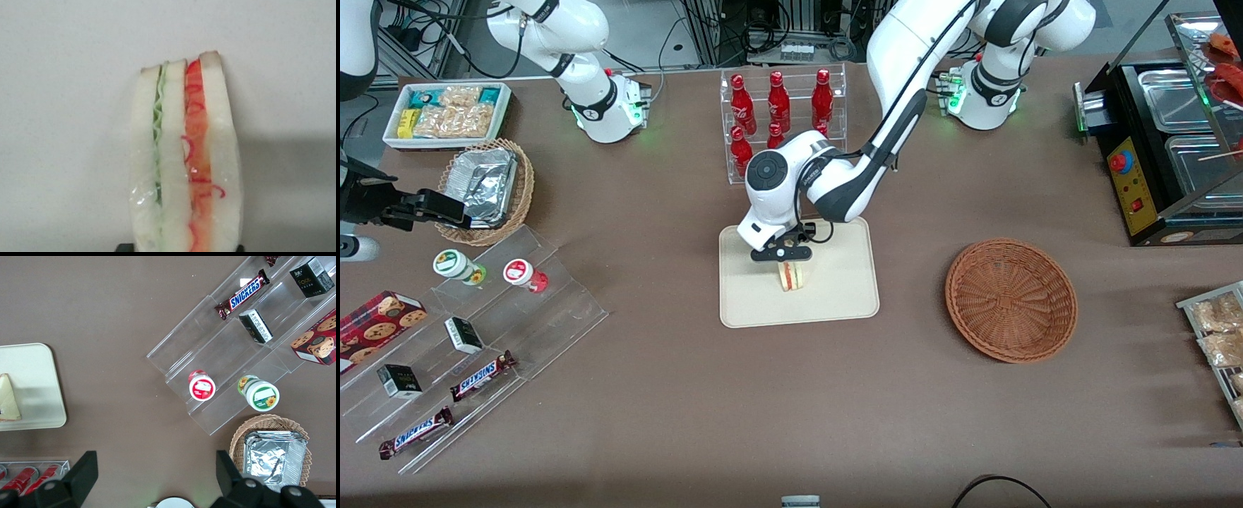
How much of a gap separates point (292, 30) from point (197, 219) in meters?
0.12

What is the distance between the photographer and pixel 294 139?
0.665 ft

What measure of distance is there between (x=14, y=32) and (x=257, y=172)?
16.5 centimetres

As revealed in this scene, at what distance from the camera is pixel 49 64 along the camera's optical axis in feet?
0.72

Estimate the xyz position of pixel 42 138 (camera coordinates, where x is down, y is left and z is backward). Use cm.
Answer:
(0.8, 7.6, -22.8)

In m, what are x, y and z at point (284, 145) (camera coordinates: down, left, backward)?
(0.012, -0.069, -0.204)

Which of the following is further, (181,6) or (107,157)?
(107,157)

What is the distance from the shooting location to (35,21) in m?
0.22

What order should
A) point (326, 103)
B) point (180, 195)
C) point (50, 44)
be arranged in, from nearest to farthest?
point (180, 195), point (326, 103), point (50, 44)

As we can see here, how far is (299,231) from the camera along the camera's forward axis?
0.21m

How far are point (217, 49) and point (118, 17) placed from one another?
0.195ft

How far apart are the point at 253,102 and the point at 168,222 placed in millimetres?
95

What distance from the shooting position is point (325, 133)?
19.9cm

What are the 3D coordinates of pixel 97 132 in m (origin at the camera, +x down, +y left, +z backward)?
(0.005, 0.042, -0.222)

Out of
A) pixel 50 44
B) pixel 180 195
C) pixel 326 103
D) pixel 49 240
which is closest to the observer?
pixel 180 195

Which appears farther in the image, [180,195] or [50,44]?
[50,44]

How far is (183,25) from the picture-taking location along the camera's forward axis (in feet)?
0.67

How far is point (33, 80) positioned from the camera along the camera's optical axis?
223 mm

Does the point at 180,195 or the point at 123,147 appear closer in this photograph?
the point at 180,195

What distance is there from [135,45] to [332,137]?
0.13 metres

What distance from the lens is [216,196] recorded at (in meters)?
0.14

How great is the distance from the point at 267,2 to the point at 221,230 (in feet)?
0.42

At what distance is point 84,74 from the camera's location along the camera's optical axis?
0.22m
